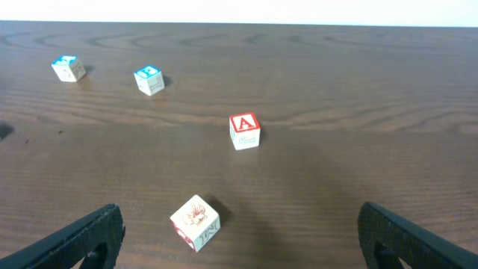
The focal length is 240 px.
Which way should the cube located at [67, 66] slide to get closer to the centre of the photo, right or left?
Right
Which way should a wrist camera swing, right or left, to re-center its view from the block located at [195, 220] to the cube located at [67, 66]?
Left
